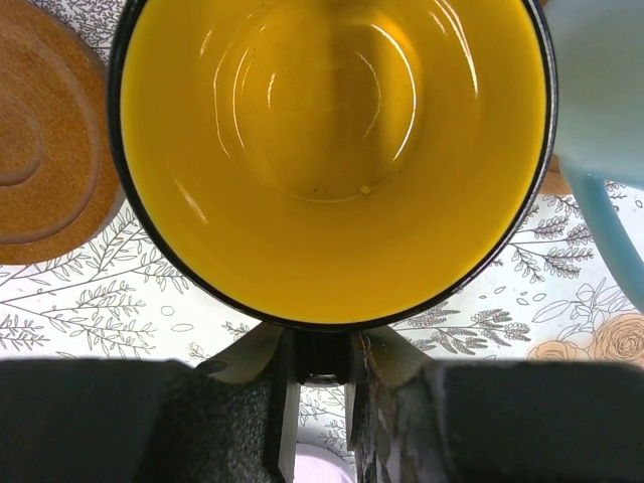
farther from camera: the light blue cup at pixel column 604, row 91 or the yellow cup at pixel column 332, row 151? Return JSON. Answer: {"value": "yellow cup"}
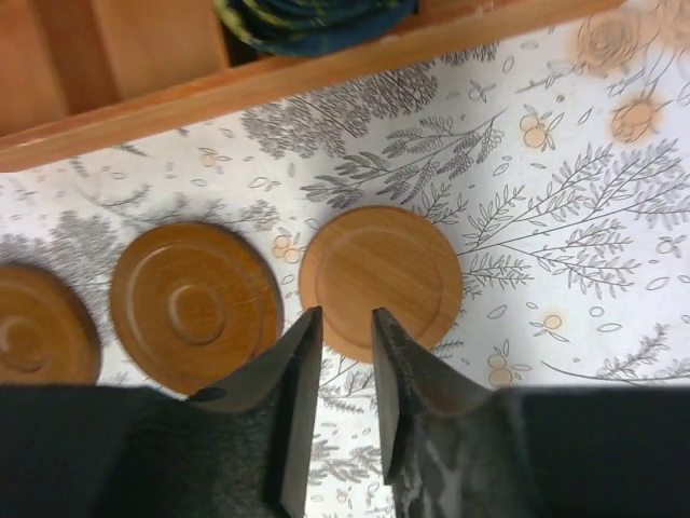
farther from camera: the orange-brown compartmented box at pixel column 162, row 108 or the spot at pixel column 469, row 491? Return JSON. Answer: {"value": "orange-brown compartmented box at pixel column 162, row 108"}
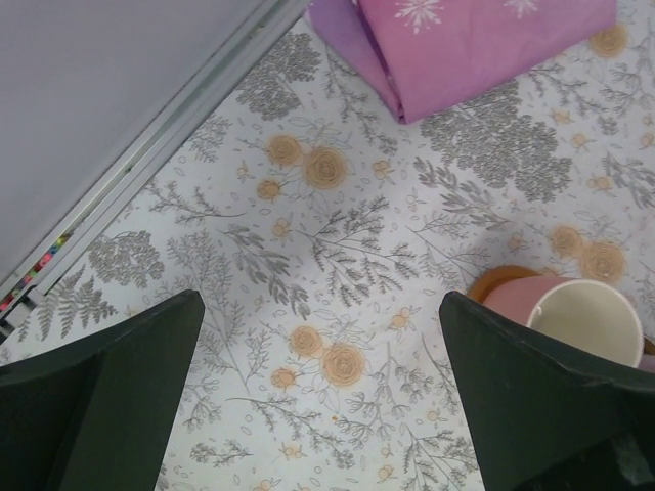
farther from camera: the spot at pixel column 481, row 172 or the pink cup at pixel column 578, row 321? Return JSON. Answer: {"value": "spot at pixel column 481, row 172"}
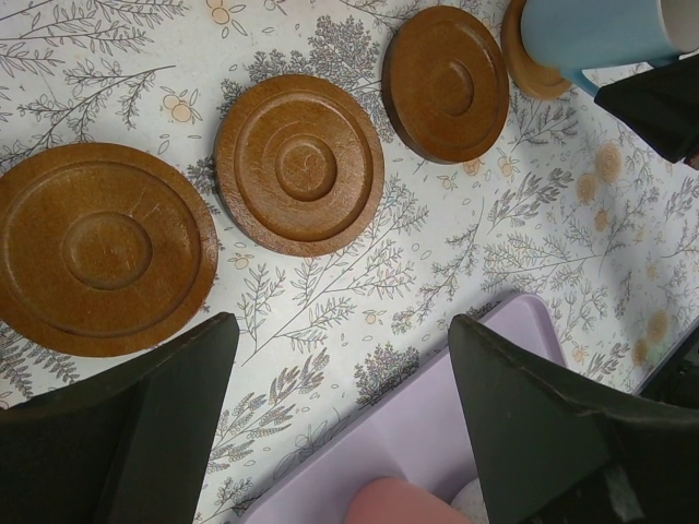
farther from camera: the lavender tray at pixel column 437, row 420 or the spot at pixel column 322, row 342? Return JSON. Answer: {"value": "lavender tray at pixel column 437, row 420"}
